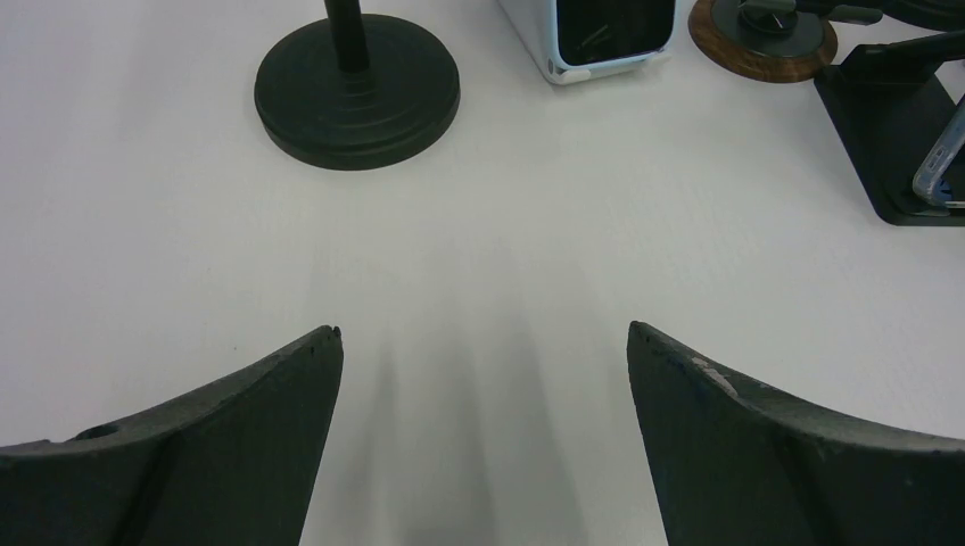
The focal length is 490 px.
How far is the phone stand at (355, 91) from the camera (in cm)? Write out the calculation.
True size ≈ 11.2 cm
Edges: (267, 54), (446, 129)
Size in the image = √((446 - 267)² + (129 - 54)²) = 194 px
Depth = focal length × true size / size in the image = 490 × 11.2 / 194 = 28.3 cm
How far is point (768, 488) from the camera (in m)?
0.07
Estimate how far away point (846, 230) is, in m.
0.24
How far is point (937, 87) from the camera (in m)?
0.28
